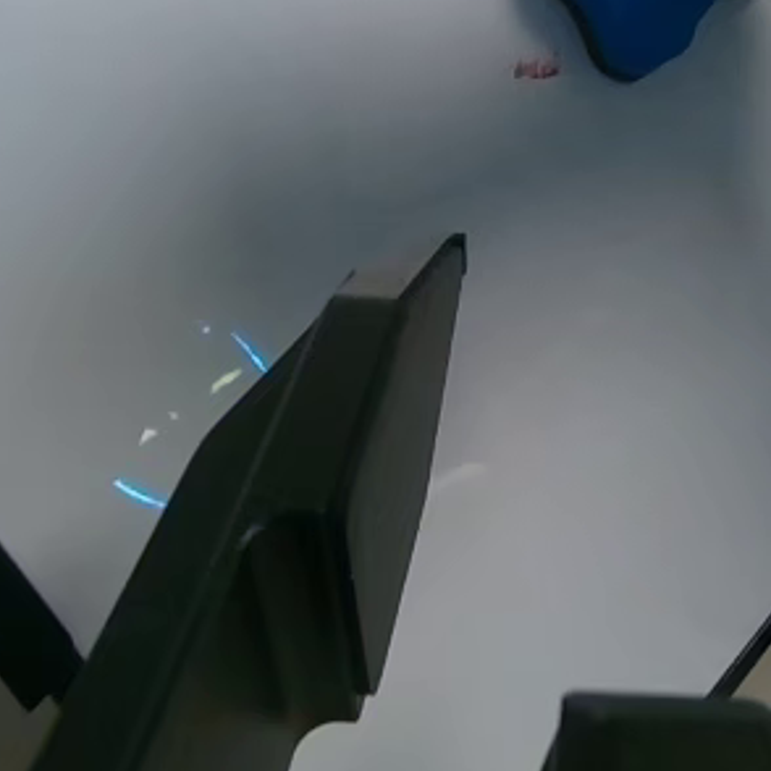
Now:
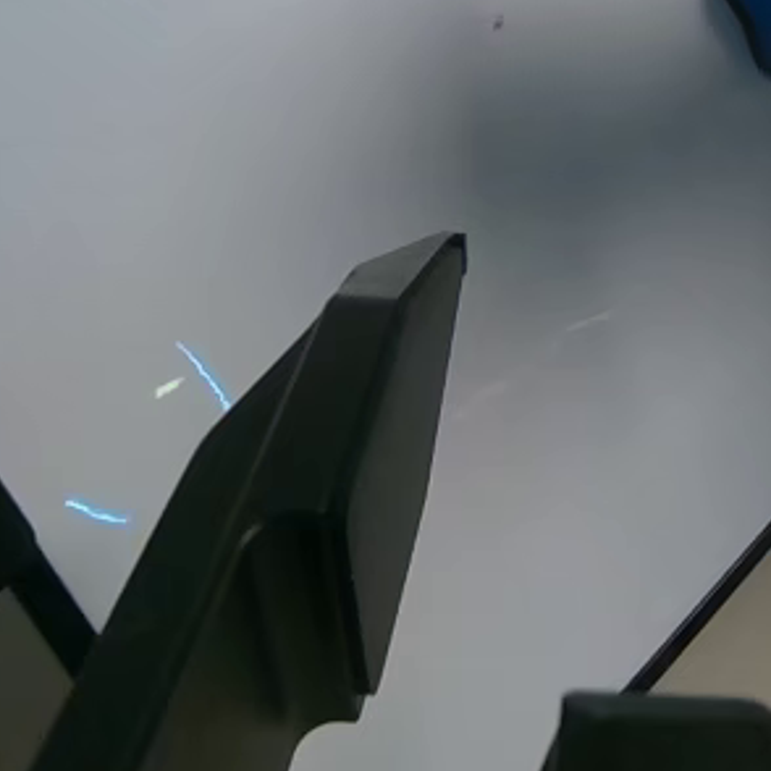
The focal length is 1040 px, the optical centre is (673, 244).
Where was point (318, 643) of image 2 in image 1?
on the gripper
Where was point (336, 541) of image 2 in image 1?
on the gripper
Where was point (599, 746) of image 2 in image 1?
on the gripper
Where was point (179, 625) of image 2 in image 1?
on the gripper
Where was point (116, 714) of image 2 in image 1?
on the gripper
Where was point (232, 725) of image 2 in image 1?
on the gripper
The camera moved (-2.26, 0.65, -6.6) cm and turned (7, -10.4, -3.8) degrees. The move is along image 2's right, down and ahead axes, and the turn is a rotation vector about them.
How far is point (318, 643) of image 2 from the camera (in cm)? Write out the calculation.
Same point in image 1: it moves with the camera, so can't triangulate
Depth ≈ 8.6 cm
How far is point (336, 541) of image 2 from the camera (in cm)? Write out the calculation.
Same point in image 1: it moves with the camera, so can't triangulate
Depth ≈ 8.0 cm
